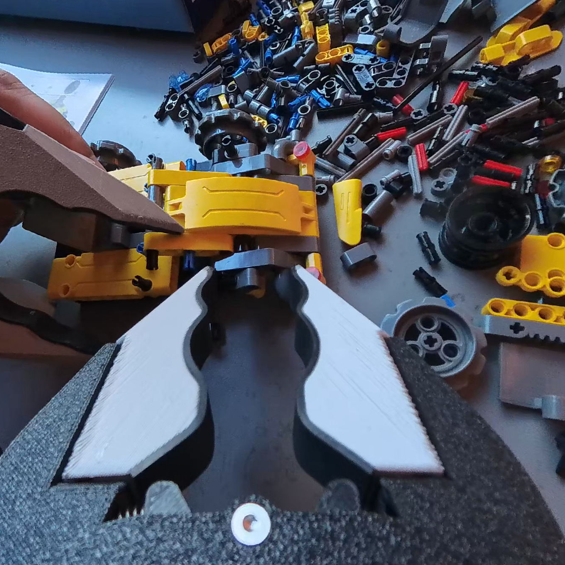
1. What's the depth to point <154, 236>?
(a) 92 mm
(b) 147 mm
b
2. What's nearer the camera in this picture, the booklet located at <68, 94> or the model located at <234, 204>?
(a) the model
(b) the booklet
a
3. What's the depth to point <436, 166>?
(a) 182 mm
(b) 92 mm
a
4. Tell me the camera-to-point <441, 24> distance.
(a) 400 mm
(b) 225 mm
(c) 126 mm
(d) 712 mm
b
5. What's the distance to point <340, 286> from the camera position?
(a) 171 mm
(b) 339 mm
a
